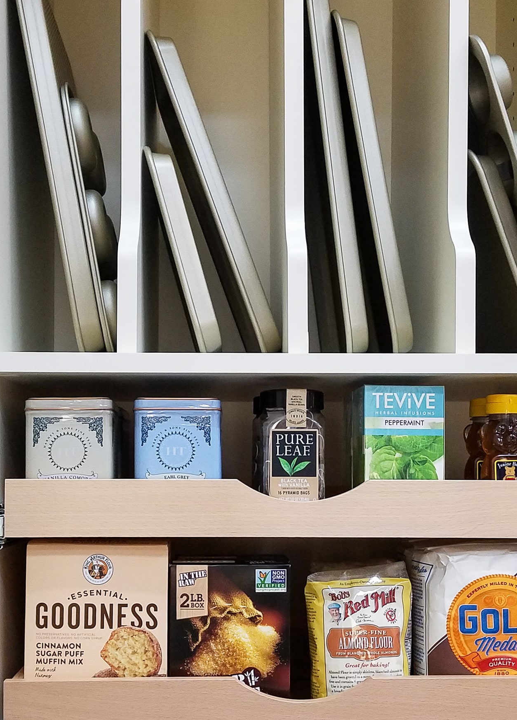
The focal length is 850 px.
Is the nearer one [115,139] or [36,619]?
[36,619]

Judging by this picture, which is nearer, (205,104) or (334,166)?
(334,166)

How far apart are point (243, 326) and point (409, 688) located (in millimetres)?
471

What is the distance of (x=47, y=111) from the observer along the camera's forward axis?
37.5 inches

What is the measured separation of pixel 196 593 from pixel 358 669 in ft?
0.63

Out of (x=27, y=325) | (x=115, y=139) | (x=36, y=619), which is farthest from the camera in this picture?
(x=115, y=139)

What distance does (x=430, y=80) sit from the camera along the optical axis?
1061 mm

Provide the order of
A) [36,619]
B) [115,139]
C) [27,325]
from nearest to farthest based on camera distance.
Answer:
[36,619]
[27,325]
[115,139]

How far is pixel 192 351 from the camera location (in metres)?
1.27

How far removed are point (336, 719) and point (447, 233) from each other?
541mm

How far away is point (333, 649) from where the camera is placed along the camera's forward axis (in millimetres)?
902

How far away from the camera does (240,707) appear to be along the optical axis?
86 cm

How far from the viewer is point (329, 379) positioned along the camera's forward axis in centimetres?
102

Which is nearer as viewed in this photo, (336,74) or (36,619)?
(36,619)

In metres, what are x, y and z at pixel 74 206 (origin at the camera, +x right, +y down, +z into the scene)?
(-0.20, -0.17, 0.95)

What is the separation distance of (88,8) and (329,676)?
3.27 ft

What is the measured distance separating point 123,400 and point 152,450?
0.28m

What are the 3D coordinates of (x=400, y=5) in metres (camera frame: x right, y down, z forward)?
(0.20, -0.49, 1.25)

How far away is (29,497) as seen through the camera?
87 centimetres

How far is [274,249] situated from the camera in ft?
3.68

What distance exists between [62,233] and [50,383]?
0.69ft

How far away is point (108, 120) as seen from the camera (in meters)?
1.27

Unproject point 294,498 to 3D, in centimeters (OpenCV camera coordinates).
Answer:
(4, 15, 93)
